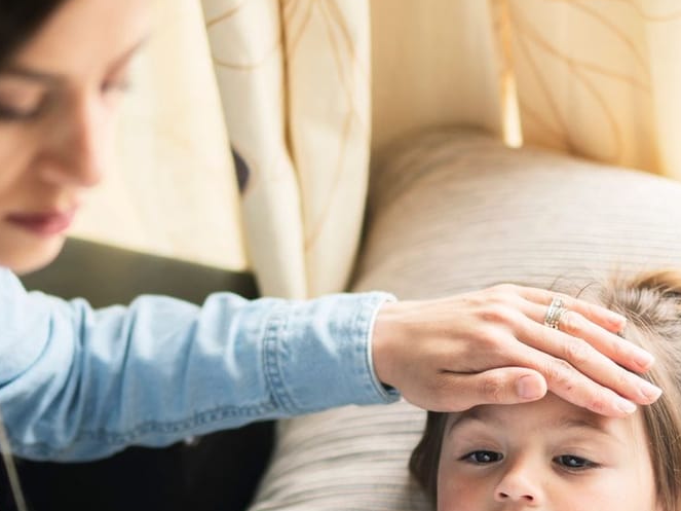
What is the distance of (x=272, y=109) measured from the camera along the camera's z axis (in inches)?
56.8

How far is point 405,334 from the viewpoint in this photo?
3.78ft

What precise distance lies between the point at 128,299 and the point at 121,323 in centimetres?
31

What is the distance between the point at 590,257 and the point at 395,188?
0.94 ft

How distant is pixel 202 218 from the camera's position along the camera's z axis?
5.36 ft

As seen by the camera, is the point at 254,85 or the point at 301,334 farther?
the point at 254,85

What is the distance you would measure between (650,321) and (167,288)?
48 centimetres

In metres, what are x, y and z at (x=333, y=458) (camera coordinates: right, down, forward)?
(-0.01, 0.17, 1.36)

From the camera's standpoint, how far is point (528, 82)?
1.58m

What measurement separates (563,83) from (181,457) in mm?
488

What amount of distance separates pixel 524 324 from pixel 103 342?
0.31 meters

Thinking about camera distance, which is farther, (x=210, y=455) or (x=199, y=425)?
(x=210, y=455)

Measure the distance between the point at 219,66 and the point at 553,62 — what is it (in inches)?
12.6

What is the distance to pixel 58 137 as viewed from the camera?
0.82 meters

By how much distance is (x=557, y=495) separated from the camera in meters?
1.18

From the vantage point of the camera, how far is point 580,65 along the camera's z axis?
4.99ft

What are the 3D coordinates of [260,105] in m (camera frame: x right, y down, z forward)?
(-0.07, -0.13, 1.42)

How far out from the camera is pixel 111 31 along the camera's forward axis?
0.81 m

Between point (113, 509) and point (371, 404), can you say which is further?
point (113, 509)

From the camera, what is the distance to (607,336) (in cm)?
115

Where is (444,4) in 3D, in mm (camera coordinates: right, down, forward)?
(95, -233, 1570)
